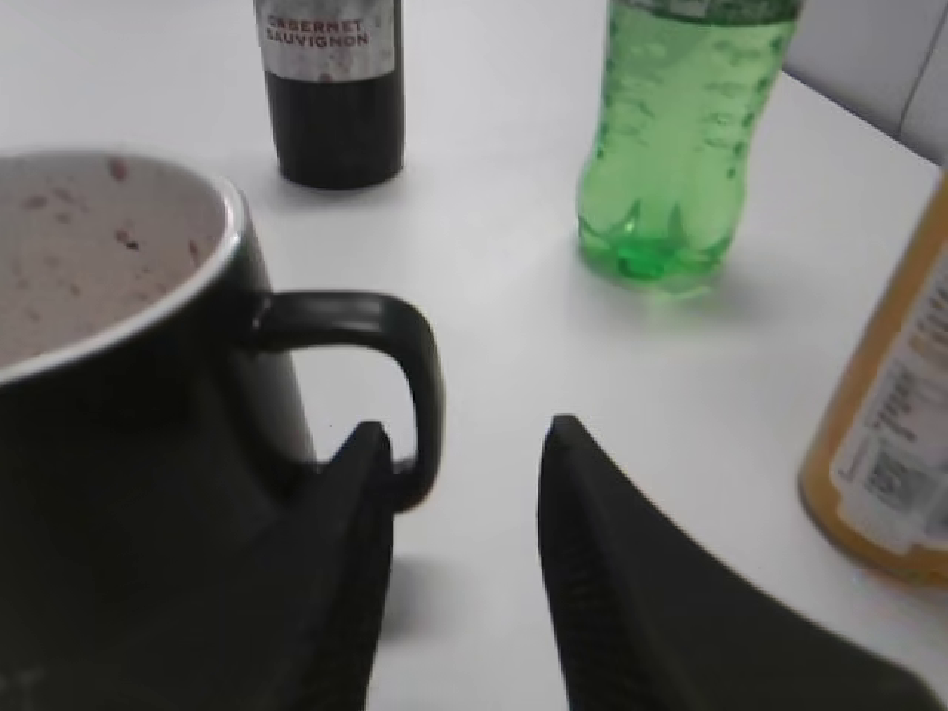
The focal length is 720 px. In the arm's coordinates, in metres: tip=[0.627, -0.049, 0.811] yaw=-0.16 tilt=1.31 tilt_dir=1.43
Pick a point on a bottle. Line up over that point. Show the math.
Bottle: at (334, 67)
Going straight down, the gripper lands at: (482, 649)
Gap right in the picture ≈ -0.051 m
Gap up in the picture ≈ 0.213 m
Picture right, in the arm's axes = (cos(yaw), sin(yaw)) = (cos(-0.16), sin(-0.16)) = (0.987, -0.159)
Picture up, in the arm's axes = (-sin(yaw), cos(yaw)) = (0.159, 0.987)
Move = gap right × picture right + gap up × picture up = -0.051 × (0.987, -0.159) + 0.213 × (0.159, 0.987) = (-0.016, 0.218) m
Goal = tip + move = (0.627, -0.049) + (-0.016, 0.218) = (0.611, 0.169) m
Distance to move = √((-0.016)² + 0.218²) = 0.219 m
Lined up before the move (within 0.02 m)? 0.219 ≥ 0.02, so no
